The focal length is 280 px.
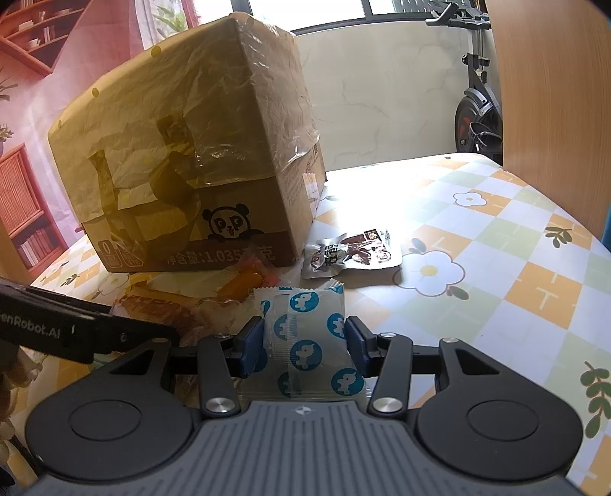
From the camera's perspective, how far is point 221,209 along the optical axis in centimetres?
23.7

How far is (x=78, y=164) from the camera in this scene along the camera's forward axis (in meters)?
0.24

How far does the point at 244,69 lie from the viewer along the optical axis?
16.9 centimetres

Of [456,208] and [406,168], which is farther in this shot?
[406,168]

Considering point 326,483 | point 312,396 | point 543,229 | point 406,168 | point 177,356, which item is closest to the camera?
point 326,483

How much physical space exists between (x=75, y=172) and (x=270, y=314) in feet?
1.02

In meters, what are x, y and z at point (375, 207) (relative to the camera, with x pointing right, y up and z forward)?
(0.083, 0.052, 0.322)

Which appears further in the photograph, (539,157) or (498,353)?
(539,157)

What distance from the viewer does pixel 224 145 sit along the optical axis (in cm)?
20.3

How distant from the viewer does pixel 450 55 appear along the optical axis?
46.28 inches

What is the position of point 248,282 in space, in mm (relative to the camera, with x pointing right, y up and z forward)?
(-45, -24, 226)

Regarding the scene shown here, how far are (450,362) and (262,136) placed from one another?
0.621 feet

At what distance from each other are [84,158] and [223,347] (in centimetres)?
29.6

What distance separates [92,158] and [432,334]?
35.1 centimetres

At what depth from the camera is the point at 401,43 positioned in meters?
1.21

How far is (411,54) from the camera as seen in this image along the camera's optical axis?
123.8 centimetres

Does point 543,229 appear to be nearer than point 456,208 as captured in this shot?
Yes

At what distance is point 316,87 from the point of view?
145.2cm

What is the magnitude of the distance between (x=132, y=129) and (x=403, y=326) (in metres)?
0.27

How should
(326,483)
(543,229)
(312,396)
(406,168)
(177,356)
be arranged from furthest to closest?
1. (406,168)
2. (543,229)
3. (312,396)
4. (177,356)
5. (326,483)

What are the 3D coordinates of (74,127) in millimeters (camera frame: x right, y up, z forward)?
(-253, 138, 213)

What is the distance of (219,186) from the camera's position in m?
0.22

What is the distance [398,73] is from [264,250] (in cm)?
157.3
